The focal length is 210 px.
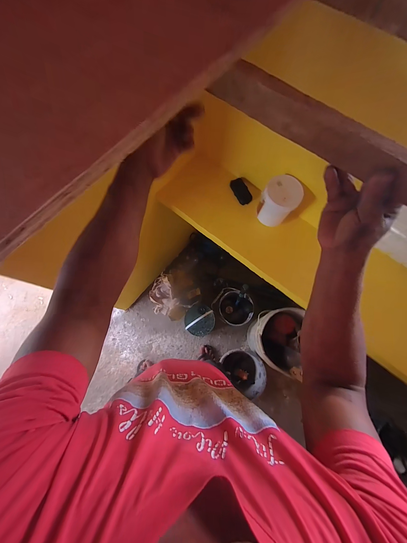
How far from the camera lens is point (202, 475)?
17.2 centimetres

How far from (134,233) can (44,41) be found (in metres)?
0.222

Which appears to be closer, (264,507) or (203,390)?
(264,507)

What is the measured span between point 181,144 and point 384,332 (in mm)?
1219

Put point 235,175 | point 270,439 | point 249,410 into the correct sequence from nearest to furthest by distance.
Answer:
point 270,439, point 249,410, point 235,175

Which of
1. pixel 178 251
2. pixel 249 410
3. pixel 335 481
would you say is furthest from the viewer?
pixel 178 251

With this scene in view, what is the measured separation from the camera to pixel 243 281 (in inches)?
53.65

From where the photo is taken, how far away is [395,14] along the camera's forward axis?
11.69 inches

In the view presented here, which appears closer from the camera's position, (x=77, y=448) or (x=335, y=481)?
(x=77, y=448)

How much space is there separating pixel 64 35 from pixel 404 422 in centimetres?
171.2

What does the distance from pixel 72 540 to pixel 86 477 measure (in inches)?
1.13

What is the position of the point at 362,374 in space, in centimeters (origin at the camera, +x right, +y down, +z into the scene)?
(23.9, 15.5, 31.1)

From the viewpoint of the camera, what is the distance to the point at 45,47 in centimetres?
21.5

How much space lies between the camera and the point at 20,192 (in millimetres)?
173

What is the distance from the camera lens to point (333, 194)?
10.91 inches

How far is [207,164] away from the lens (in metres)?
0.808

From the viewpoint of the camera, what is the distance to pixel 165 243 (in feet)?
4.361

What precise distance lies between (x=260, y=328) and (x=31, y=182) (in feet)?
3.307

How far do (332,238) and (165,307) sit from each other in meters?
1.077

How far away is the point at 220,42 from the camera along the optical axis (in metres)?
0.221

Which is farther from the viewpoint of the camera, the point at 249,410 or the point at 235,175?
the point at 235,175

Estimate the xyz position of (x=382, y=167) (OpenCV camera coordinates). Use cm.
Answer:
(19.5, -11.3, 22.5)

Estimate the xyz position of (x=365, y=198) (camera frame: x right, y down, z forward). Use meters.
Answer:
(0.187, -0.084, 0.239)
